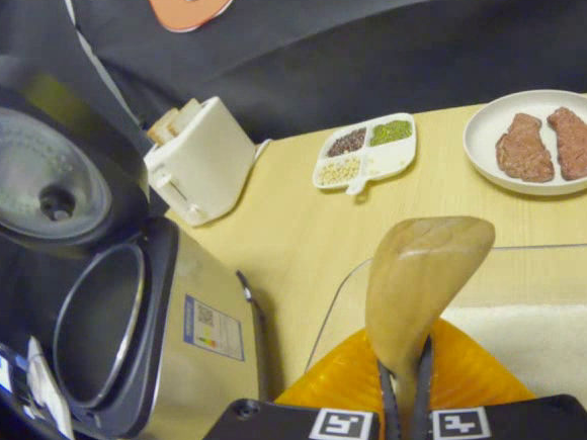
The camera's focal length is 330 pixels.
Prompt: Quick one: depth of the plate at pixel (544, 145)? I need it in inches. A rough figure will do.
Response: 11 in

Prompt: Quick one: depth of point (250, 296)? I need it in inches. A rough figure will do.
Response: 13 in

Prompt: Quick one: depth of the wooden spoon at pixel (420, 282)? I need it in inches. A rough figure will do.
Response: 3 in

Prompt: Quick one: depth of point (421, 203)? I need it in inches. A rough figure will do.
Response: 14 in

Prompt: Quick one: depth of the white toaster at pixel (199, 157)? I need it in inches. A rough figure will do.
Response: 20 in

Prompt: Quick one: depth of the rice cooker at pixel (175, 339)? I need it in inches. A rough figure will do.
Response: 8 in

